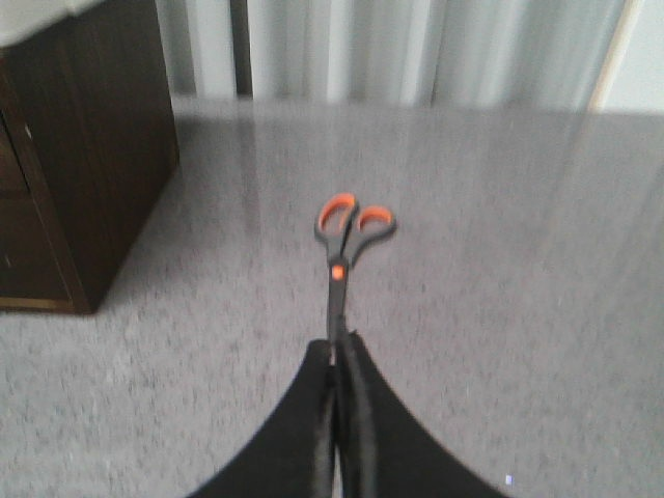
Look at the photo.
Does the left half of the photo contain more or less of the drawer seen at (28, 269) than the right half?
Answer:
More
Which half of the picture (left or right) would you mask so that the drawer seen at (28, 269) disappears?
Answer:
Left
